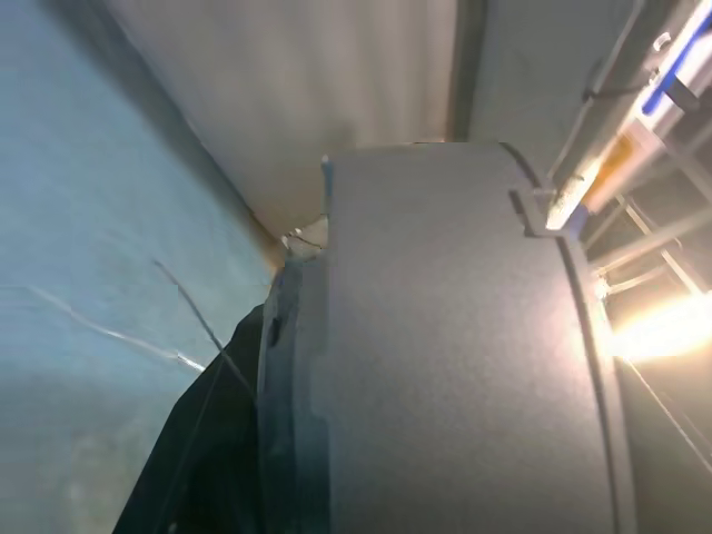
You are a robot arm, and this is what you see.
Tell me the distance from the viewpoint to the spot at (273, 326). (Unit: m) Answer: About 0.071 m.
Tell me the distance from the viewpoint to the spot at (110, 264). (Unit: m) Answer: About 0.251 m.
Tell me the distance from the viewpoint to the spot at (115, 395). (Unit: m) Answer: About 0.193 m.
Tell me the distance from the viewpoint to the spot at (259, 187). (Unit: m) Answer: About 0.791 m.
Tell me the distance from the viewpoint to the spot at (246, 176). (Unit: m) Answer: About 0.756 m.
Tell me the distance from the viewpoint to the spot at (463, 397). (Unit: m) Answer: About 0.059 m.
